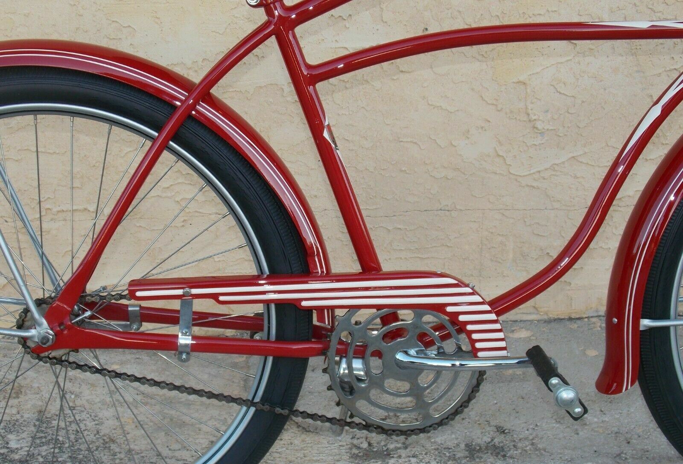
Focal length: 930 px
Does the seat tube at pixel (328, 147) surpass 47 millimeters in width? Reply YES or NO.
NO.
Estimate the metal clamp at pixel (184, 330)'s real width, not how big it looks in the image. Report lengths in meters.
The metal clamp at pixel (184, 330): about 0.016 meters.
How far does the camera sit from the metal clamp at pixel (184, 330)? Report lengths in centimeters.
Estimated at 111.5 centimeters.
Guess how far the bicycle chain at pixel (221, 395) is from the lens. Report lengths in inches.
Approximately 46.1 inches.
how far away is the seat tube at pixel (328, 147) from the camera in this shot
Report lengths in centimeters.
About 112.4 centimeters from the camera.
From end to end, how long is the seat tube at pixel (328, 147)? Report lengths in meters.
0.342 meters or so.
